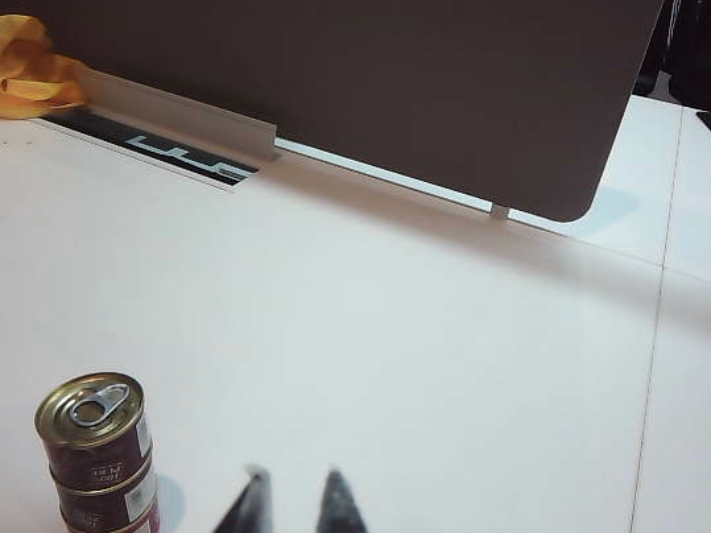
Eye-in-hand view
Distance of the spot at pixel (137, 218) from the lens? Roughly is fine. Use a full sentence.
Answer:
The range from the camera to the spot at pixel (137, 218) is 687 mm.
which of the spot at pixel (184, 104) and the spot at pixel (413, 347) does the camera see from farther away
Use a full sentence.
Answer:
Out of the spot at pixel (184, 104) and the spot at pixel (413, 347), the one further from the camera is the spot at pixel (184, 104).
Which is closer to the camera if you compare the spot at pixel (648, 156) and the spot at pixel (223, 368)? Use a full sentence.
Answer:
For the spot at pixel (648, 156) versus the spot at pixel (223, 368), closer to the camera is the spot at pixel (223, 368).
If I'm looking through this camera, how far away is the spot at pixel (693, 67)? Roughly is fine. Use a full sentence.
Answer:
The spot at pixel (693, 67) lies at roughly 2475 mm from the camera.
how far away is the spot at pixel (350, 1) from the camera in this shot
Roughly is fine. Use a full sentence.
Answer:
The camera is separated from the spot at pixel (350, 1) by 696 mm.
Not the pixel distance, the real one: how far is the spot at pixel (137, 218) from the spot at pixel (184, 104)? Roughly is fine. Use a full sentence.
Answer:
The distance from the spot at pixel (137, 218) to the spot at pixel (184, 104) is 250 mm.
